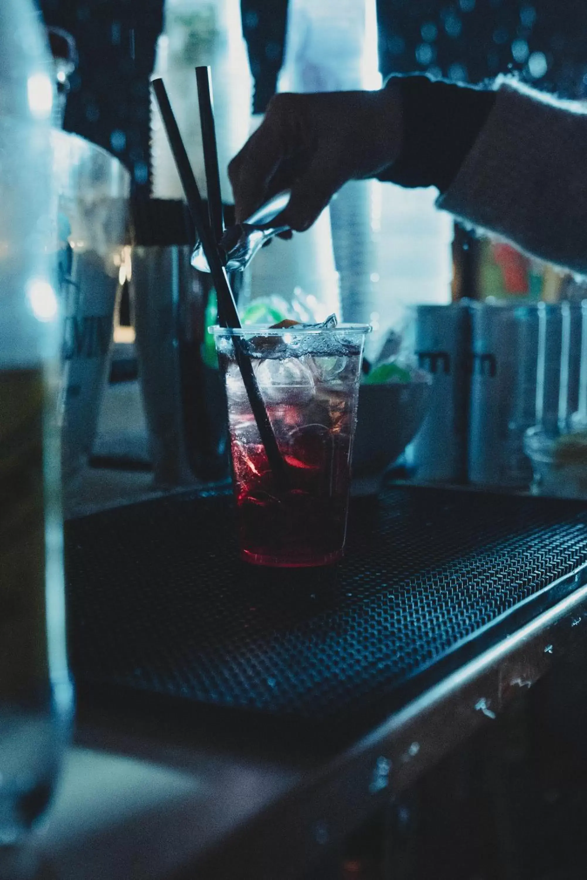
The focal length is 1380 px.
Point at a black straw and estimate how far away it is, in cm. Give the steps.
Pixel: (219, 280)
Opposite edges: (156, 79), (282, 484)
Apparent span = √((282 − 156)² + (484 − 79)²) = 424 px
Physical span ≈ 20.3 cm
Depth = focal length × physical span ÷ apparent span = 1380 × 20.3 ÷ 424 = 66.1 cm
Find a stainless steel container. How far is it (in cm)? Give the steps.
Pixel: (85, 281)
Opposite edges: (72, 476), (91, 143)
Apparent span = √((91 − 72)² + (476 − 143)²) = 334 px
Physical span ≈ 20.0 cm
Depth = focal length × physical span ÷ apparent span = 1380 × 20.0 ÷ 334 = 82.6 cm
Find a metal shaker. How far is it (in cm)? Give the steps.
Pixel: (177, 368)
Opposite edges: (159, 246), (194, 480)
Apparent span = √((194 − 159)² + (480 − 246)²) = 237 px
Physical span ≈ 15.2 cm
Depth = focal length × physical span ÷ apparent span = 1380 × 15.2 ÷ 237 = 88.5 cm
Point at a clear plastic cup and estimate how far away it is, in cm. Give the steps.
Pixel: (302, 439)
Opposite edges: (291, 566), (297, 326)
Apparent span = √((297 − 291)² + (566 − 326)²) = 240 px
Physical span ≈ 11.5 cm
Depth = focal length × physical span ÷ apparent span = 1380 × 11.5 ÷ 240 = 66.1 cm
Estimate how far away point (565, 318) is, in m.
0.991
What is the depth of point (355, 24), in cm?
103.7
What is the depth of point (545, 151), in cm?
92.5
